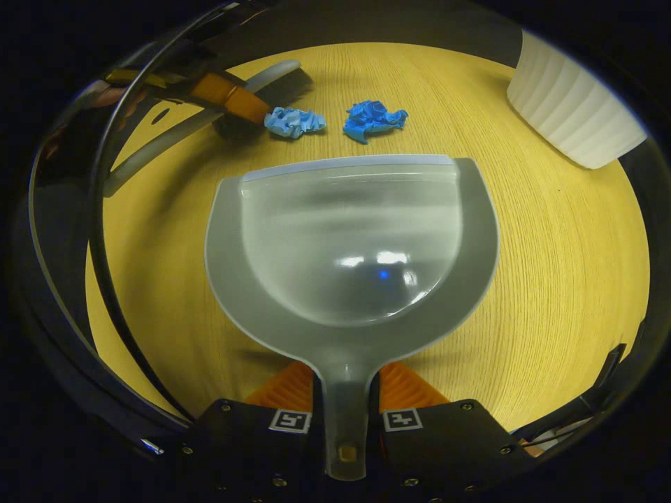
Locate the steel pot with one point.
I can't tell, because I don't see any steel pot.

Give the pixel coordinates of the dustpan.
(x=351, y=244)

Please give distance of pixel (x=283, y=311) from pixel (x=477, y=230). In meters, please. A rough figure will do.
Best guess: 0.14 m.

Now find how far pixel (x=254, y=359) is from pixel (x=164, y=206). In meters, please. A rough figure will do.
Close to 0.19 m.

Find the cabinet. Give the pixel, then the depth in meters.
There isn't a cabinet in this view.

